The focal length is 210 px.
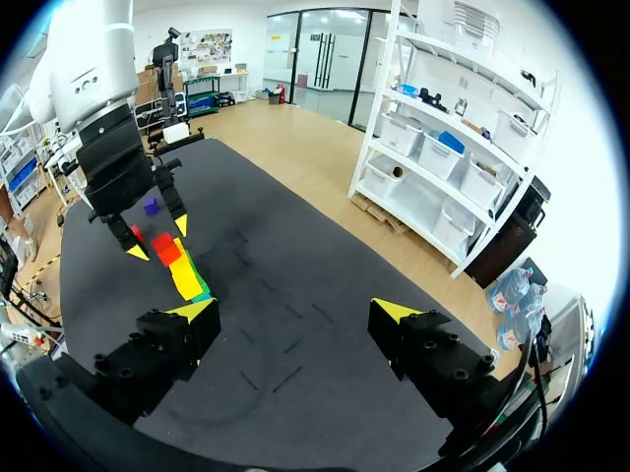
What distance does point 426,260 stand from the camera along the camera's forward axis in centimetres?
135.8

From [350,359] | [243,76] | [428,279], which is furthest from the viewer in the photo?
[243,76]

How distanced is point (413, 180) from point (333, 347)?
1843mm

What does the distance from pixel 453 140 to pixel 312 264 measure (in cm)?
140.1

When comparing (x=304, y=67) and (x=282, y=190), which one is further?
(x=304, y=67)

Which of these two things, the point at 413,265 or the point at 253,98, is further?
the point at 253,98

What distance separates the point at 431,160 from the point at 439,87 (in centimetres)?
73.0

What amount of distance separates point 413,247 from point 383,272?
125.4cm

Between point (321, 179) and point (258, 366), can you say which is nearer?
point (258, 366)

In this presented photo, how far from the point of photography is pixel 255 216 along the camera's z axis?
456 millimetres

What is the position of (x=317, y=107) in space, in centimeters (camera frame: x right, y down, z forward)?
(29.8, -225.9, 339.6)

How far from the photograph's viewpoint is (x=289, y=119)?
2.984 m

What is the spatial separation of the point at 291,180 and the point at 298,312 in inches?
64.03

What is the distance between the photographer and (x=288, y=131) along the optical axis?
8.598 feet

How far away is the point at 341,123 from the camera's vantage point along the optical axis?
3155mm

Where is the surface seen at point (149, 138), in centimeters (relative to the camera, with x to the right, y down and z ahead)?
(-190.2, -113.8, 190.1)

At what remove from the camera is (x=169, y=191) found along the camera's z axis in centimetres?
24.9

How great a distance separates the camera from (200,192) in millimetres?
494

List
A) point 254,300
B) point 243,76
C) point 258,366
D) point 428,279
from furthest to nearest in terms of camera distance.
point 243,76, point 428,279, point 254,300, point 258,366

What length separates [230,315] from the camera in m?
0.301

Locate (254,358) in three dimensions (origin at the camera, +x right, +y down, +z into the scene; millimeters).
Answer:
(-69, 192, 259)

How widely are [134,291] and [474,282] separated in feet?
6.582

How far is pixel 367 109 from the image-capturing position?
276.6cm
